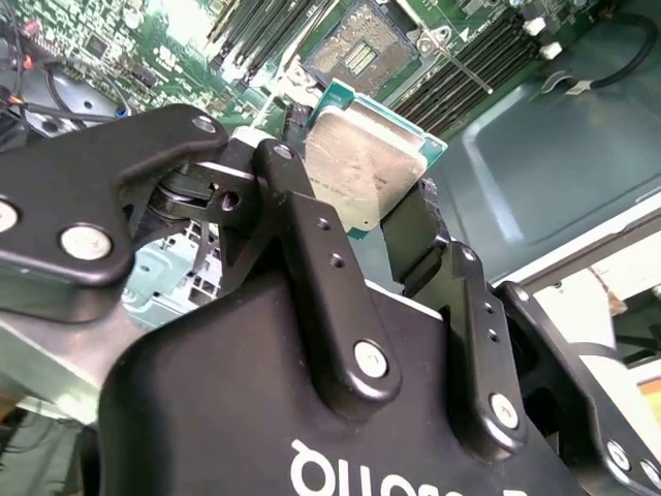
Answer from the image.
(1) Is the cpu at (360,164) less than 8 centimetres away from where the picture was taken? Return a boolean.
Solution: false
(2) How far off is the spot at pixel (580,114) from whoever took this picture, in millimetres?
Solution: 229 millimetres
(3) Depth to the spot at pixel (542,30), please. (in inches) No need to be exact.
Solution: 9 inches
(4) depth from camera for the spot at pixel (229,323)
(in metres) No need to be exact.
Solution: 0.07 metres
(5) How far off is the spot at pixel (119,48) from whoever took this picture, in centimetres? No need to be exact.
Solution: 27 centimetres
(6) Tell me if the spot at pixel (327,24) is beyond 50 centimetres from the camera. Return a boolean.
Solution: false
